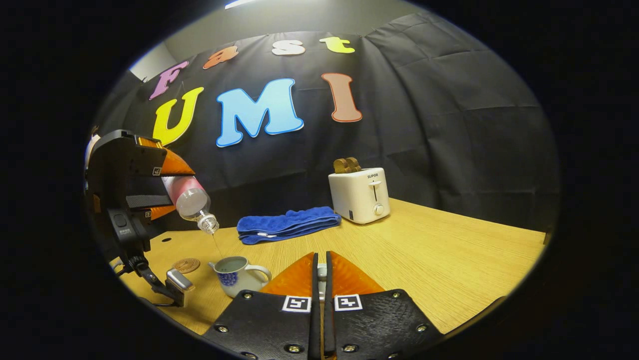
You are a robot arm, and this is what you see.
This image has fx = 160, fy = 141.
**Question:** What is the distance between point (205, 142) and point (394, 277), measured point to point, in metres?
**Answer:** 0.770m

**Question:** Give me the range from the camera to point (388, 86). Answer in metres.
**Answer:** 0.610m

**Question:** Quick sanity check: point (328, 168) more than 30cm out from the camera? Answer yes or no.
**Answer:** yes

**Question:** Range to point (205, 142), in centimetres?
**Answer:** 52.4cm

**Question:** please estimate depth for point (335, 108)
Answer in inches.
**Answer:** 25.3in

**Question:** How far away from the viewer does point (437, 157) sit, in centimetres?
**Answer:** 50.5cm

